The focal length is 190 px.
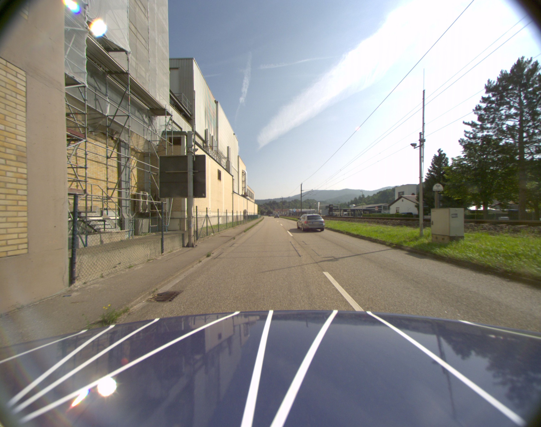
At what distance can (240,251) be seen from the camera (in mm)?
8787

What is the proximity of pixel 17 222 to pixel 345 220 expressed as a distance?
980 inches

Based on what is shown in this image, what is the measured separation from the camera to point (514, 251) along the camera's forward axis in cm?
515

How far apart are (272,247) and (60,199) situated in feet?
24.5

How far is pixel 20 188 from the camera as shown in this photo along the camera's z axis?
9.89ft

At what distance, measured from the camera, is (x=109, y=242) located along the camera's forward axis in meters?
9.12

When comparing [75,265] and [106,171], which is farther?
[106,171]

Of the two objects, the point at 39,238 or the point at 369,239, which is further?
the point at 369,239

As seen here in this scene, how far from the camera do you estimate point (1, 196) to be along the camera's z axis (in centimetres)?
281

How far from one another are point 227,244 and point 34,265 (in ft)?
24.6

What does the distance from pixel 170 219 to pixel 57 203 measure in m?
10.7

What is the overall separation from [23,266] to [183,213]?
35.8 ft

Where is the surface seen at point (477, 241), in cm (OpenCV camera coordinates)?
(747, 96, 690)

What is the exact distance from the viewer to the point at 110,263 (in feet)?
15.4

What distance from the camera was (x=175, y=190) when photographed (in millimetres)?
8806

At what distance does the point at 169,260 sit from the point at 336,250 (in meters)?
6.79

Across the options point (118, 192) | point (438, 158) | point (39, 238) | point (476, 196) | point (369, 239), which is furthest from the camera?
point (438, 158)

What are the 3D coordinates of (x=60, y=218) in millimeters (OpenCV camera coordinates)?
(-3948, 57, 3558)

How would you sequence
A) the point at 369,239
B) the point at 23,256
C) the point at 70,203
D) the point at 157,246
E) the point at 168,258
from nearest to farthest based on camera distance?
1. the point at 23,256
2. the point at 70,203
3. the point at 157,246
4. the point at 168,258
5. the point at 369,239

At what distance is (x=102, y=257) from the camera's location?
14.9ft

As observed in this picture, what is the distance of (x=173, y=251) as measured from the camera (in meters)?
7.70

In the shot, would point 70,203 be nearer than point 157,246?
Yes

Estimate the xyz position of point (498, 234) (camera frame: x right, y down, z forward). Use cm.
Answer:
(899, 75, 754)
